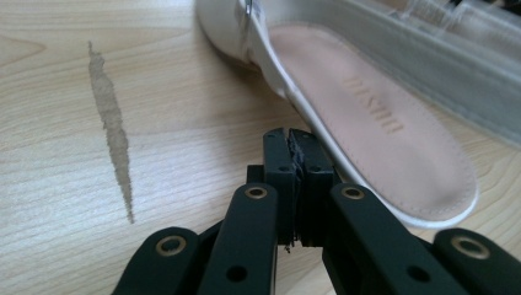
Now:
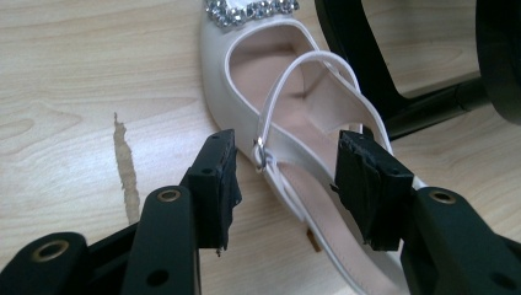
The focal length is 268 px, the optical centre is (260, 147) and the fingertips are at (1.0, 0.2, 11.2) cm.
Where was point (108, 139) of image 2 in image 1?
[82, 71]
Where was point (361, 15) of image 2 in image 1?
out of view
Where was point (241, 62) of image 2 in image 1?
out of view
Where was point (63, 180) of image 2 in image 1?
[20, 119]
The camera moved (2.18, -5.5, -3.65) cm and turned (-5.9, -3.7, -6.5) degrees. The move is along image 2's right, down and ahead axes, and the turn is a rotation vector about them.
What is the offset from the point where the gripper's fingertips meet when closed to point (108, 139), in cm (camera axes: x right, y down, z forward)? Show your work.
Same point in image 1: (82, 71)
Lens distortion: small
Without the rotation = (82, 71) rotated by (5.9, 3.7, 6.5) degrees = (111, 25)
Shift in y = 25 - 139 = -114 px
Pixels from centre = 25 - 147 = -122 px
Depth = (focal length * move down - pixels from centre * move ahead) / shift = (268 * (-5.5) - (-122) * (-3.65)) / (-114) = (-1474 - 445.3) / (-114) = -1919.3 / (-114) = 16.8 cm
Right of the camera = (x - centre x) * depth / focal length = (108 - 260) * 16.8 / 268 = -9.5 cm
Down from the camera = (y - centre y) * depth / focal length = (139 - 147) * 16.8 / 268 = -0.5 cm
From the fingertips = (right, down, depth) - fingertips = (-9.5, -0.5, 16.8) - (1.0, 0.2, 11.2) = (-10.5, -0.7, 5.6) cm
Between the fingers? no
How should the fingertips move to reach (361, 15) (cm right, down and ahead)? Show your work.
Same point in image 1: out of view, so can't triangulate
Depth: about 23.1 cm
Right of the camera: about 8.8 cm
Down from the camera: about -11.5 cm
From the fingertips = (right, down, depth) - fingertips = (8.8, -11.5, 23.1) - (1.0, 0.2, 11.2) = (7.8, -11.7, 11.9) cm
Between the fingers? no
